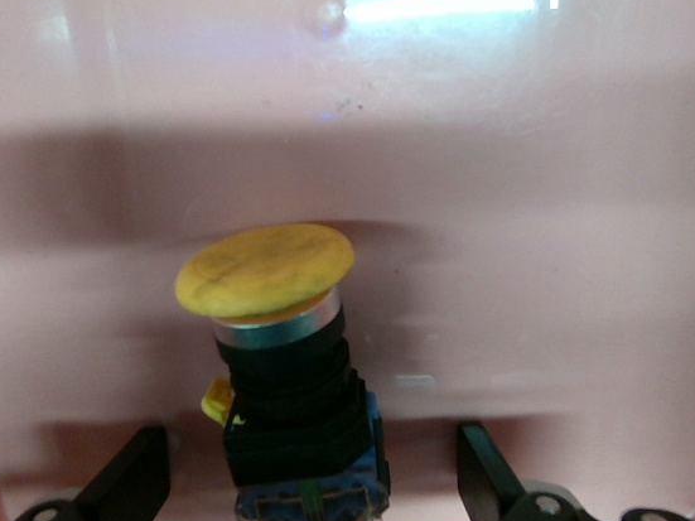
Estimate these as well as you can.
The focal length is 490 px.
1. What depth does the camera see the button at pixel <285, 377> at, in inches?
4.2
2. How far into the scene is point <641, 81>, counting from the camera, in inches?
4.5
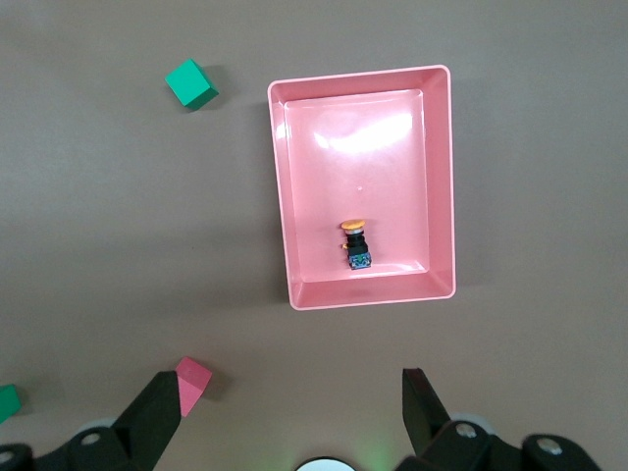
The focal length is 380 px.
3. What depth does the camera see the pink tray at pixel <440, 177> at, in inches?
22.0
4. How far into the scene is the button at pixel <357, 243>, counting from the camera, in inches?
24.0
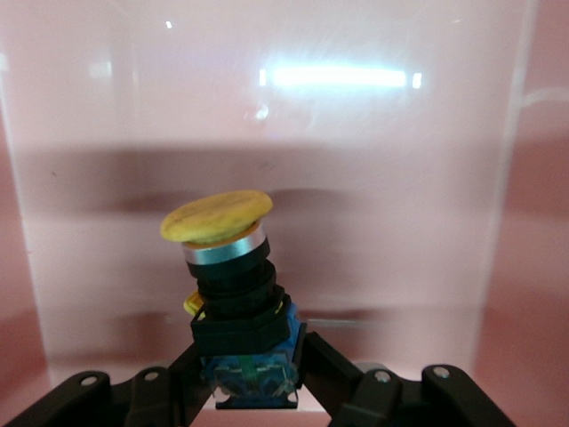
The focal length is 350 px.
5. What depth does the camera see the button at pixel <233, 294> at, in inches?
4.4
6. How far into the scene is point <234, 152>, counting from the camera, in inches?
5.8
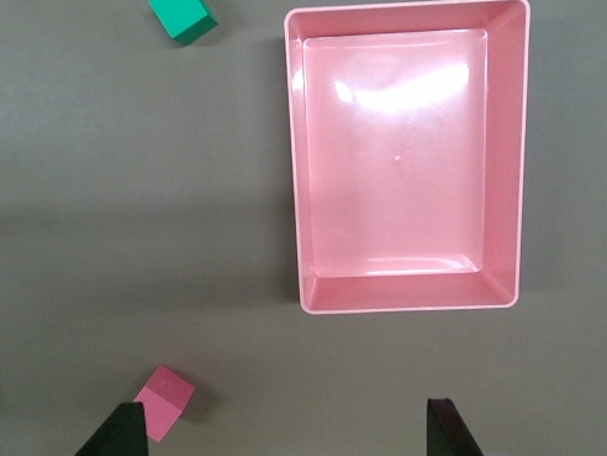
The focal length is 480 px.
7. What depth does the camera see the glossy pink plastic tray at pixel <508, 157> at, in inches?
20.4
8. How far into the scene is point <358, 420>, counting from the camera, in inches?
26.5
